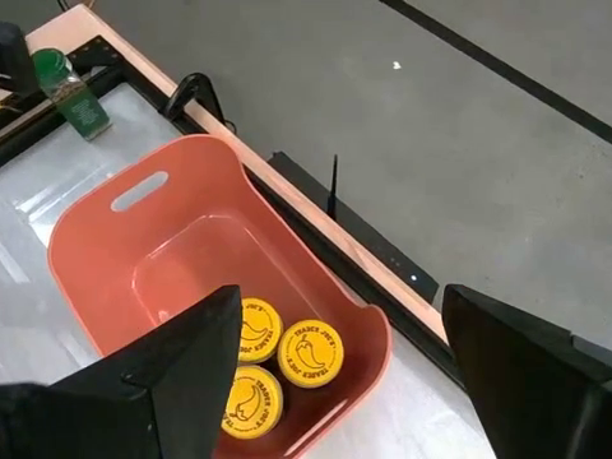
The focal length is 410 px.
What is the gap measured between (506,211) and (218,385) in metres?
1.593

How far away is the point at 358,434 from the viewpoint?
0.390m

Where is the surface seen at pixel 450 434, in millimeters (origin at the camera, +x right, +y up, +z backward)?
(137, -194, -388)

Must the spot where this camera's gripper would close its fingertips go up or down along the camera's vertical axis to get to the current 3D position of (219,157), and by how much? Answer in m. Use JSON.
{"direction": "up", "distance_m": 0.090}

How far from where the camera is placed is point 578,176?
1.545 meters

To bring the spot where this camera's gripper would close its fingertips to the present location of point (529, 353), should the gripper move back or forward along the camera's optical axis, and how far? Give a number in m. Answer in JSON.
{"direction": "back", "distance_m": 0.039}

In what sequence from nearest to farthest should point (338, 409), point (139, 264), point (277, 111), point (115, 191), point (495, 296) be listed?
1. point (338, 409)
2. point (115, 191)
3. point (139, 264)
4. point (495, 296)
5. point (277, 111)

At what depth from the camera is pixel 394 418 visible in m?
0.394

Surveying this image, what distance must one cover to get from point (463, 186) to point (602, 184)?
525 millimetres

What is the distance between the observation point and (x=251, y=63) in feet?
5.868

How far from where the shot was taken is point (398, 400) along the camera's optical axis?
40.0 cm

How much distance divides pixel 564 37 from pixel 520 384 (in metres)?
2.264

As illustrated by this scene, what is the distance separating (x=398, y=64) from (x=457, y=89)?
0.271 m

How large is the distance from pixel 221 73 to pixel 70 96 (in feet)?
4.581

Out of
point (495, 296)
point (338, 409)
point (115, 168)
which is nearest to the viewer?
point (338, 409)

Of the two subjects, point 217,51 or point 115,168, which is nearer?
point 115,168

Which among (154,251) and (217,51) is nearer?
(154,251)

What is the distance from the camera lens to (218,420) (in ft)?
0.286

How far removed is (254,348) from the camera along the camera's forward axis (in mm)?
318

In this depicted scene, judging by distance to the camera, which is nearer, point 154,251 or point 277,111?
point 154,251

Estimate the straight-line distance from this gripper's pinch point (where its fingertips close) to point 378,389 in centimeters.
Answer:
33.2

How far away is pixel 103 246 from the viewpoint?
0.401 m

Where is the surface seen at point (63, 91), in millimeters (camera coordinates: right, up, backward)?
(-276, 157, -465)

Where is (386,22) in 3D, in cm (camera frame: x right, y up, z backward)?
(36.9, 94.5, -187.6)

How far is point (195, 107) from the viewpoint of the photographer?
53.5 centimetres

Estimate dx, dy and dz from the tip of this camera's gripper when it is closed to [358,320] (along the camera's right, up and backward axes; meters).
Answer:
(0.036, -0.061, -0.254)

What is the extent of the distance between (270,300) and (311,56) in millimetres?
1588
